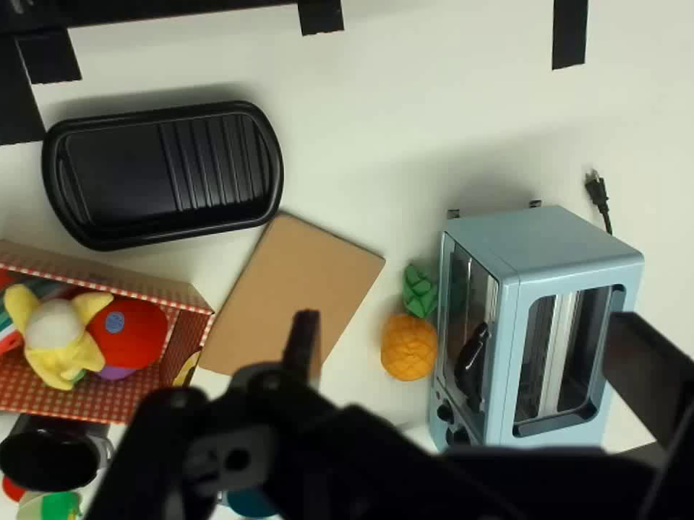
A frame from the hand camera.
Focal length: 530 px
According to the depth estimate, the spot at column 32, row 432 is 0.630 m from the camera.
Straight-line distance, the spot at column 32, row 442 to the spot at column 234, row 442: 0.655 m.
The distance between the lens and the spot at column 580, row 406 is 0.728 m.
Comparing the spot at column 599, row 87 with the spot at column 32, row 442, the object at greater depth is the spot at column 599, row 87.
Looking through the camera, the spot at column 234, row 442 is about 0.113 m away.
